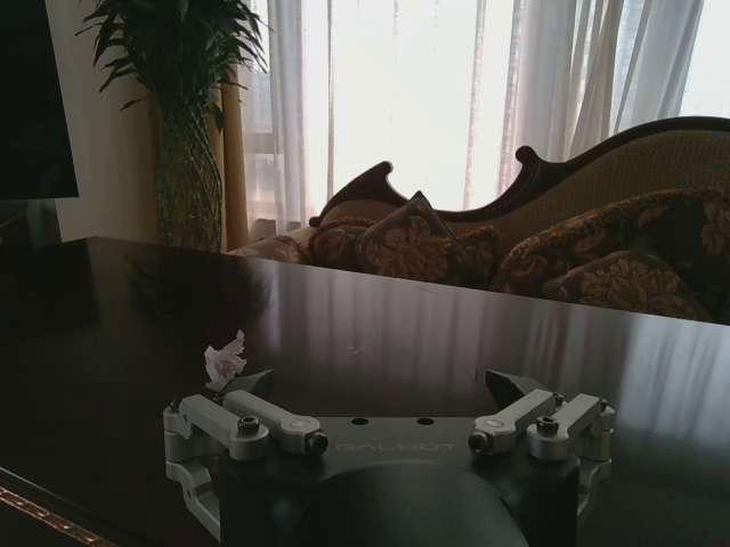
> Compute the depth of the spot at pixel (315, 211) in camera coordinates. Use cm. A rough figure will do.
about 267 centimetres
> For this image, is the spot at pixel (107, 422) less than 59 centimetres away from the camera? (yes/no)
yes
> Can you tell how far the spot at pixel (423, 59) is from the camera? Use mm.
about 2220 millimetres
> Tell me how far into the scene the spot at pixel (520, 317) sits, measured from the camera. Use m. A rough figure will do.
about 0.48 metres
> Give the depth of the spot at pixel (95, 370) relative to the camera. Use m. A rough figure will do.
about 0.35 metres
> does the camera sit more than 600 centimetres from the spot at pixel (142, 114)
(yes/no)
no
